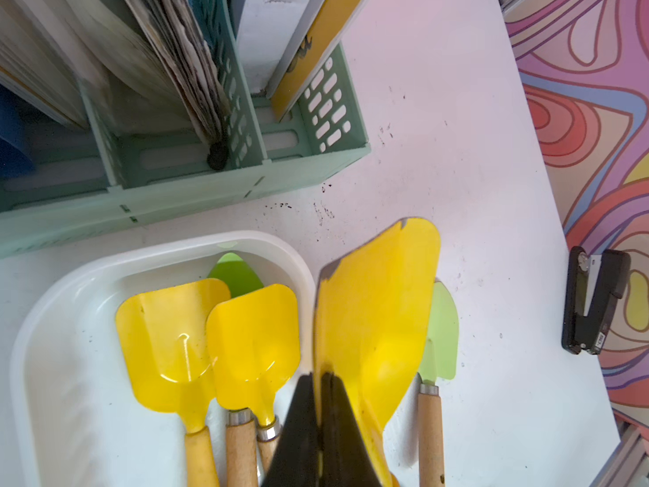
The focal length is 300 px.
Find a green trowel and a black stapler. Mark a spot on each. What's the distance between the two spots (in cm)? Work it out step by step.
Green trowel: at (437, 367), depth ≈ 33.2 cm
Black stapler: at (599, 275), depth ≈ 44.1 cm
Gap in the image plane ≈ 29.7 cm
Depth gap = 44.1 − 33.2 = 10.9 cm
Total distance = √(gap in the image plane² + depth gap²) = √(29.7² + 10.9²) = 31.6 cm
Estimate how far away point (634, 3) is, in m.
0.406
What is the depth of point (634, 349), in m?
0.486
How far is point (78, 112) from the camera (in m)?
0.196
